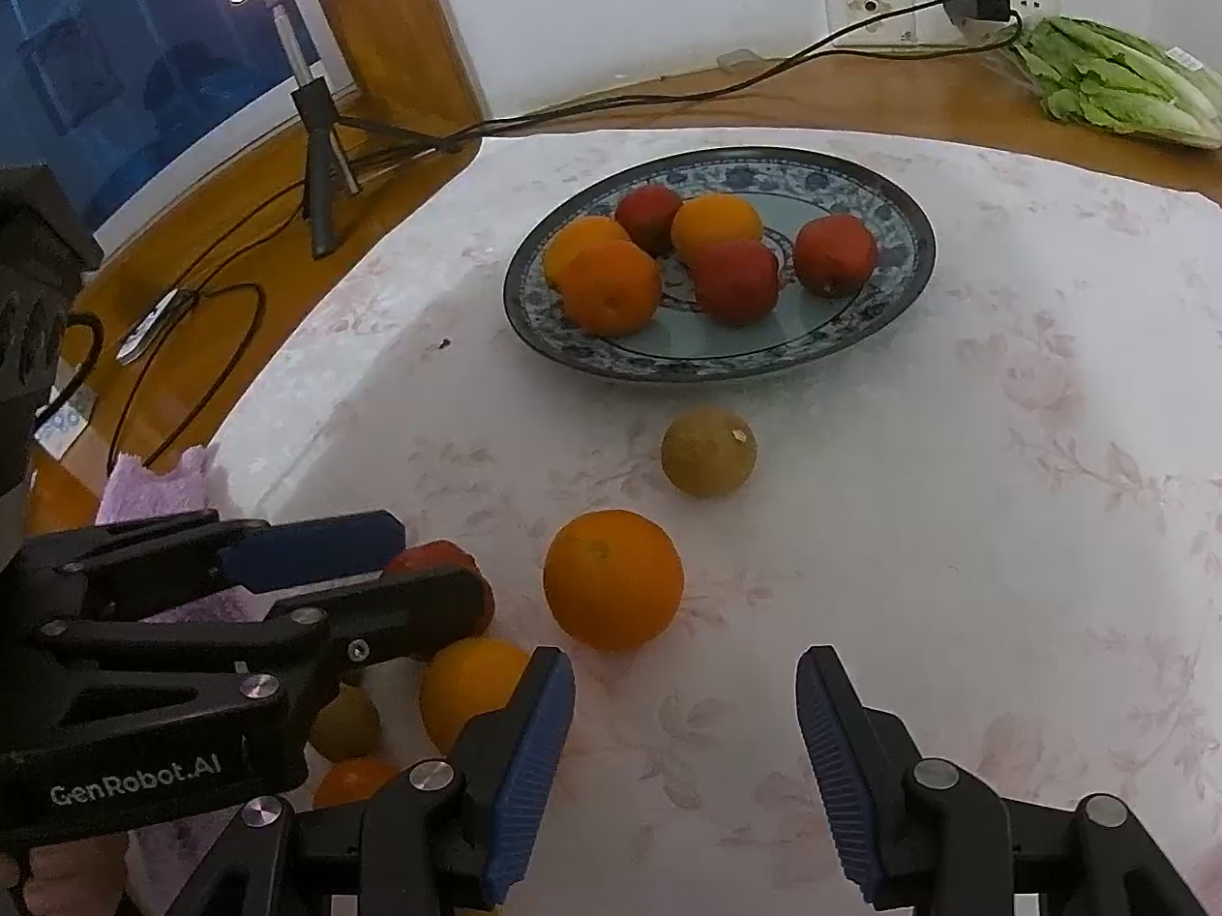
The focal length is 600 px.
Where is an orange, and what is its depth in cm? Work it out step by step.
Position in the image: (609, 573)
Edges: (543, 580), (683, 580)
Apparent span = 683 - 543 = 140 px
Real span ~ 3.4 cm
Depth = focal length * real span / apparent span = 600 * 3.4 / 140 = 14.6 cm
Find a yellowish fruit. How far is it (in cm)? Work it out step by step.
Position in the image: (711, 446)
Edges: (661, 451), (757, 451)
Apparent span = 757 - 661 = 96 px
Real span ~ 2.7 cm
Depth = focal length * real span / apparent span = 600 * 2.7 / 96 = 16.9 cm
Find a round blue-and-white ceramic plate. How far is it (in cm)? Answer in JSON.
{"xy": [791, 188], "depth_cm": 25.7}
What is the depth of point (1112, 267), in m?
0.206
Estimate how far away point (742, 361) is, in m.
0.196
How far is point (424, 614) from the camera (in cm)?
12.8
